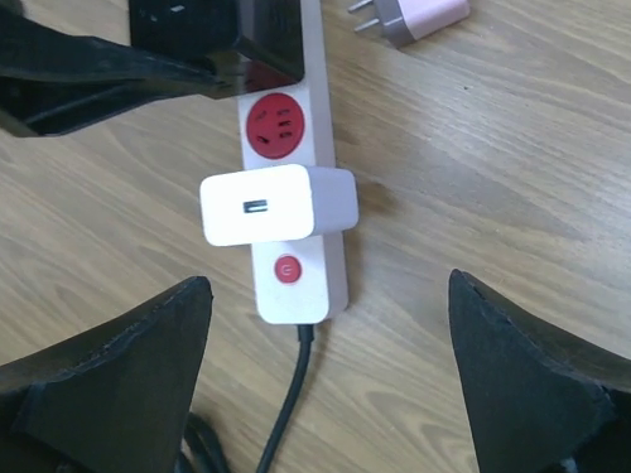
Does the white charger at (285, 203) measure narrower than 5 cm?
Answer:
yes
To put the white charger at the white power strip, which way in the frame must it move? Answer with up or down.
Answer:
down
